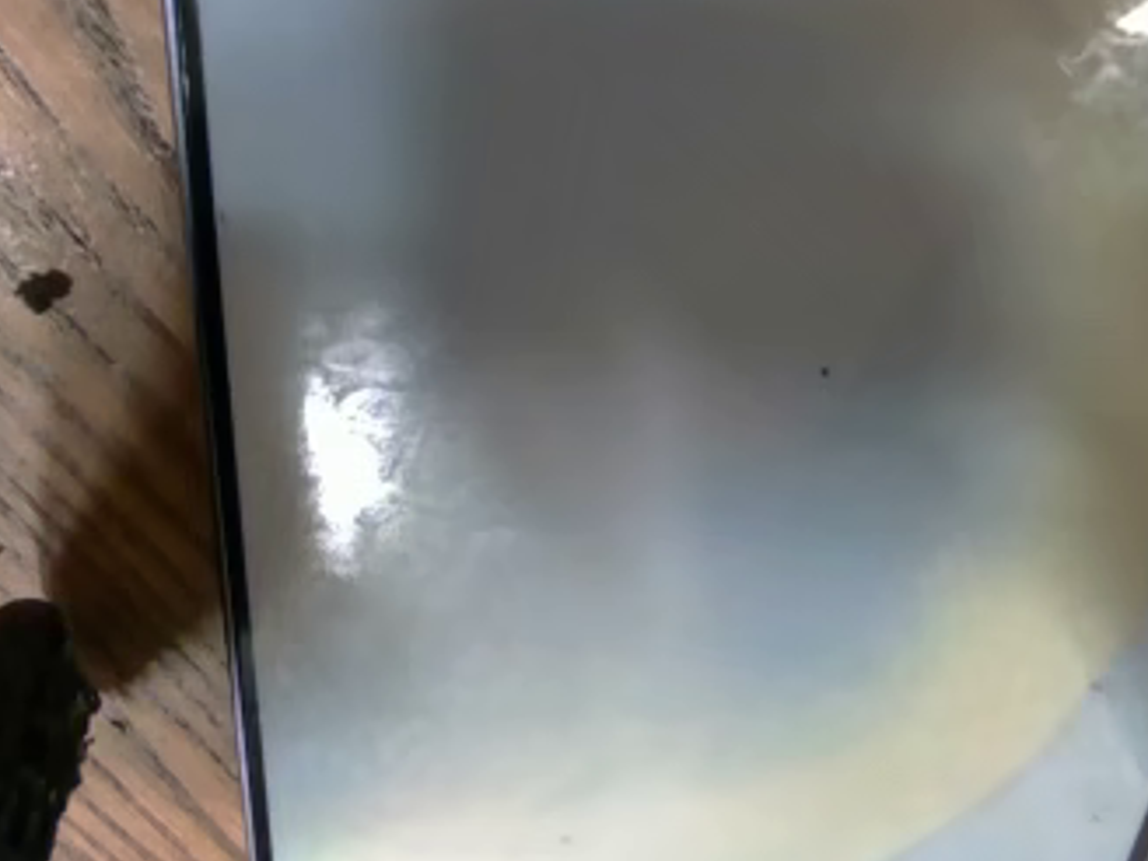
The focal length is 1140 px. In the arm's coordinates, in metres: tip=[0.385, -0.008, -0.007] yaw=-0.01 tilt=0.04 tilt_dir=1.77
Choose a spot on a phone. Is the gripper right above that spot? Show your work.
Phone: at (831, 8)
Spot straight below the gripper: (625, 668)
Error right in the image ≈ 0.013 m
Error up in the image ≈ 0.055 m
Image right, in the arm's axes = (cos(yaw), sin(yaw)) = (cos(-0.01), sin(-0.01)) = (1.000, -0.010)
Image up, in the arm's axes = (-sin(yaw), cos(yaw)) = (0.010, 1.000)
Move = error right * image right + error up * image up = 0.013 * (1.000, -0.010) + 0.055 * (0.010, 1.000) = (0.014, 0.055) m
Goal = tip + move = (0.385, -0.008) + (0.014, 0.055) = (0.399, 0.047) m
Distance to move = sqrt(0.014^2 + 0.055^2) = 0.057 m
Lined up (within 0.02 m)? 0.057 >= 0.02, so no
